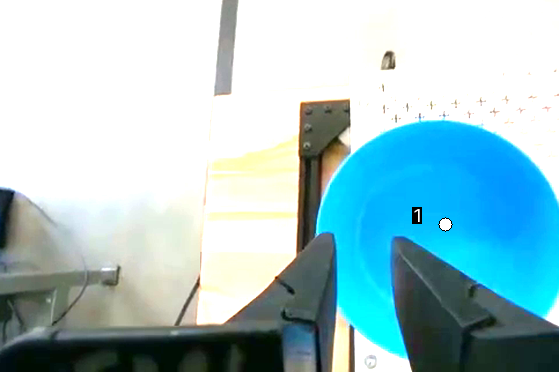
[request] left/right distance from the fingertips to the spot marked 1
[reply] 2.3 inches to the right
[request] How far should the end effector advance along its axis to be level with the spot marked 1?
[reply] 4.4 inches
